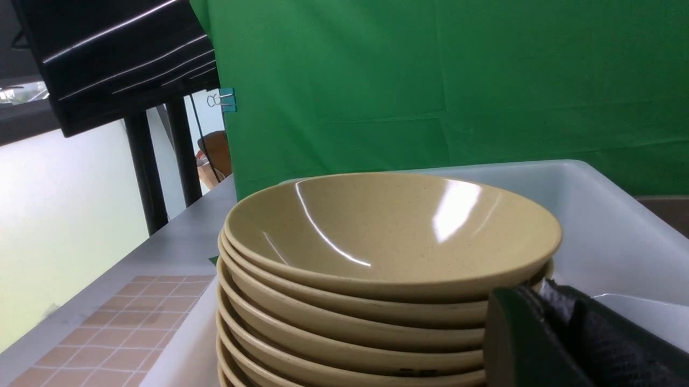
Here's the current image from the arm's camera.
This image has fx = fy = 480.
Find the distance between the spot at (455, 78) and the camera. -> 66.2 cm
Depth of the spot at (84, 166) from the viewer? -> 151.3 cm
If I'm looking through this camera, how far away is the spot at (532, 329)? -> 9.7 cm
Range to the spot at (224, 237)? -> 29.5 cm
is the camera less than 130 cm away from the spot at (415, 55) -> Yep
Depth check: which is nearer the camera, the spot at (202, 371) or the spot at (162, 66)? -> The spot at (202, 371)
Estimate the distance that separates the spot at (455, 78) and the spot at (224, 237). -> 46.9 cm
